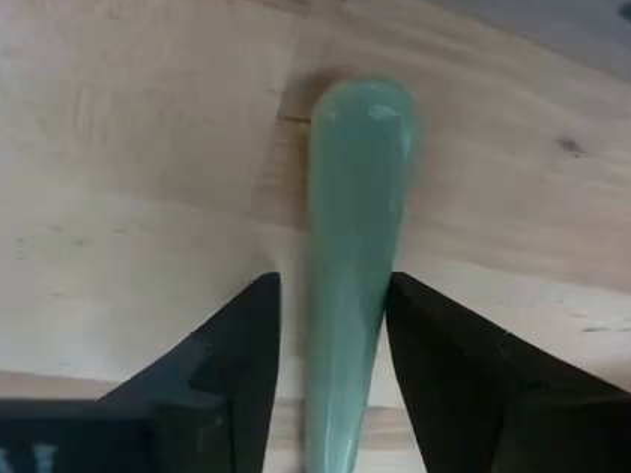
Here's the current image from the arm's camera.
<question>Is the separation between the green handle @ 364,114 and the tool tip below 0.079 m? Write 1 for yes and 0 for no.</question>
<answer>1</answer>
